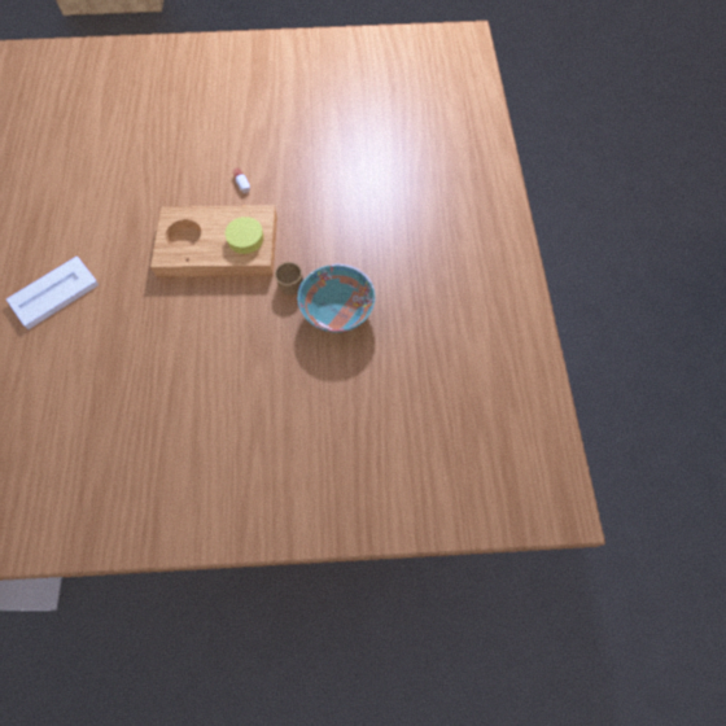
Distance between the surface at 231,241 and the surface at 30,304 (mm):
267 mm
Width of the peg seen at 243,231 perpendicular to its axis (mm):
47 mm
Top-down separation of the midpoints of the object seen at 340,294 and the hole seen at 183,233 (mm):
227 mm
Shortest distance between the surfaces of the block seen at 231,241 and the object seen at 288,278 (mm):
9 mm
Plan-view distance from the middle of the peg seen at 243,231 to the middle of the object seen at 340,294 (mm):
152 mm
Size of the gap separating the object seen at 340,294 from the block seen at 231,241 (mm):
54 mm
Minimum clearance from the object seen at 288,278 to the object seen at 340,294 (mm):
12 mm
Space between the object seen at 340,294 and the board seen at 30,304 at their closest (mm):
268 mm
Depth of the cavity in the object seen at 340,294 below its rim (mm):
30 mm
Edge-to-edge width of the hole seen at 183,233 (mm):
47 mm
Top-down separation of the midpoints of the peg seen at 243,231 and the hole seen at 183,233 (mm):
83 mm
